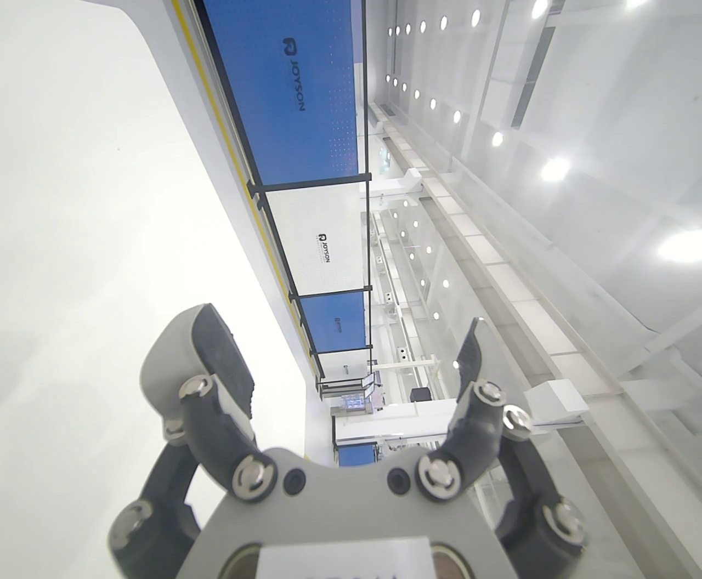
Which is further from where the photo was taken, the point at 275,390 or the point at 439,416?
the point at 439,416

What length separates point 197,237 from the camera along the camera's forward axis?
345 millimetres

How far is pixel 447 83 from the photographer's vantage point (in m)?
5.001

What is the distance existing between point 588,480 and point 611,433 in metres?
0.875

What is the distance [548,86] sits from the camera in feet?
10.198

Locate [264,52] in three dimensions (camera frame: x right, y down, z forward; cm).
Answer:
(-54.4, -166.9, 159.9)

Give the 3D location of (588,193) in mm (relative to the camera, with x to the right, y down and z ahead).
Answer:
(2860, -1334, 2865)

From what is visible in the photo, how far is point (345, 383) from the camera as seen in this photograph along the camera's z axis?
13.946ft

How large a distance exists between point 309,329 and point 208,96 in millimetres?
2397

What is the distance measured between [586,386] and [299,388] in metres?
3.732

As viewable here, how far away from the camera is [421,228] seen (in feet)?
21.708

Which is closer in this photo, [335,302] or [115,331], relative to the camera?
[115,331]

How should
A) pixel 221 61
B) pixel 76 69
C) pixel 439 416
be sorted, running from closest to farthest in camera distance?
pixel 76 69, pixel 221 61, pixel 439 416

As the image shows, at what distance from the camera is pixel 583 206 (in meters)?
2.949

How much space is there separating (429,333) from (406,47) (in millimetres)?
7464

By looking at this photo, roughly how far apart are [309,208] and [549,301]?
143.02 inches

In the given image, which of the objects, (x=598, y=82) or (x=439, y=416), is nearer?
(x=598, y=82)

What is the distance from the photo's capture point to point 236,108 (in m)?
1.775

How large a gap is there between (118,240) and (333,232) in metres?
2.070

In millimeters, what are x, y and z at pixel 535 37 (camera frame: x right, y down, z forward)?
(2548, -3644, 3171)

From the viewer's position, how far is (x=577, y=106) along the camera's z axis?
279.5cm

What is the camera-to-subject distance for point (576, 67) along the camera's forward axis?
8.962 feet

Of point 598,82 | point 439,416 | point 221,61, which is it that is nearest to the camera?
point 221,61
